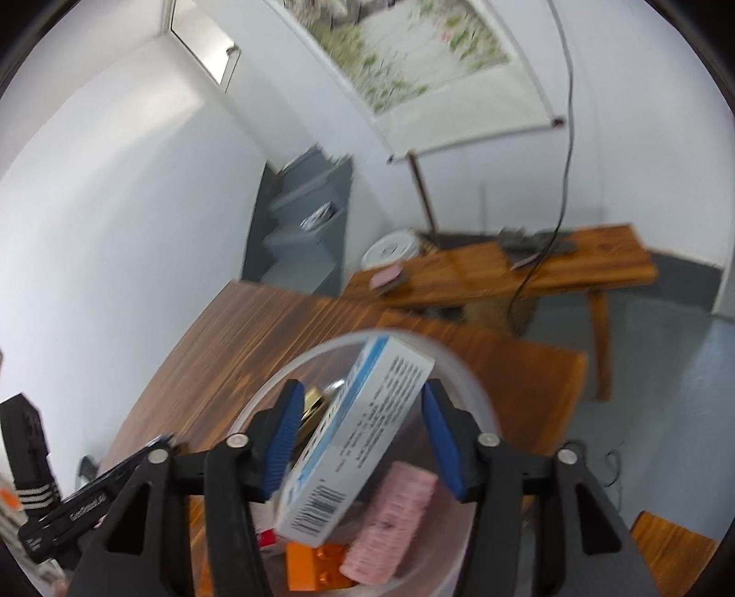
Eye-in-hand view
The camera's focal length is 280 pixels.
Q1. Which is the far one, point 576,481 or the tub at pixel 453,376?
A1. Between point 576,481 and the tub at pixel 453,376, the more distant from the lens is the tub at pixel 453,376.

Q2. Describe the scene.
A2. A black gripper reaches over a clear round container holding a printed box and some smaller items on a wooden table. Behind it are a low wooden bench, a grey floor and steps going up beside white walls. A picture with greenery hangs on the wall, and a dark cable runs down past it.

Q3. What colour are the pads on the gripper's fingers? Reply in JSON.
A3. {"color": "blue"}

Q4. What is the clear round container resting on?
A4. The clear round container is resting on a wooden table.

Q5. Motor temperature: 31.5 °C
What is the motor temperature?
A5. 31.5 °C

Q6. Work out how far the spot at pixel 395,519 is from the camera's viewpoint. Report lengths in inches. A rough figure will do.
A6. From the viewpoint of this photo, the spot at pixel 395,519 is 4 in away.

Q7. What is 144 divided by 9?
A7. 144 divided by 9 is 16.

